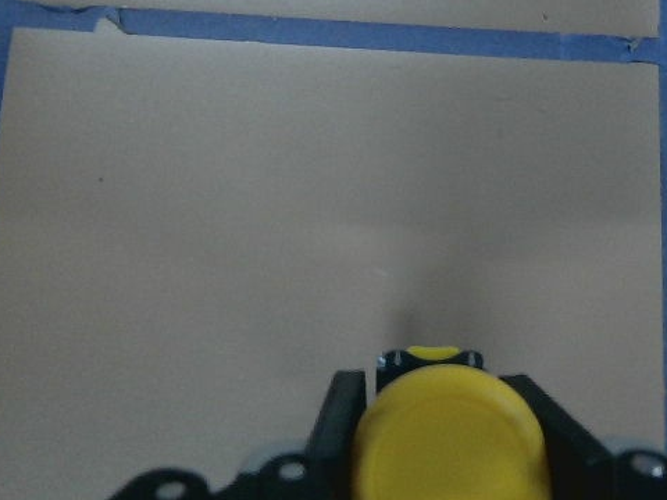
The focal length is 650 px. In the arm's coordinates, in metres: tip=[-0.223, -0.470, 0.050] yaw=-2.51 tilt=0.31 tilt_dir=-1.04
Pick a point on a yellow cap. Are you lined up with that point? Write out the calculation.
Yellow cap: pixel (448, 442)
Spot straight below the gripper: (432, 410)
Gap right in the image ≈ 0.001 m
Gap up in the image ≈ -0.003 m
Image right, in the arm's axes = (cos(yaw), sin(yaw)) = (cos(-2.51), sin(-2.51)) = (-0.807, -0.590)
Image up, in the arm's axes = (-sin(yaw), cos(yaw)) = (0.590, -0.807)
Move = gap right × image right + gap up × image up = 0.001 × (-0.807, -0.590) + (-0.003) × (0.590, -0.807) = (-0.003, 0.002) m
Goal = tip + move = (-0.223, -0.470) + (-0.003, 0.002) = (-0.226, -0.468) m
Distance to move = √((-0.003)² + 0.002²) = 0.004 m
Lined up (within 0.02 m)? 0.004 < 0.02, so yes
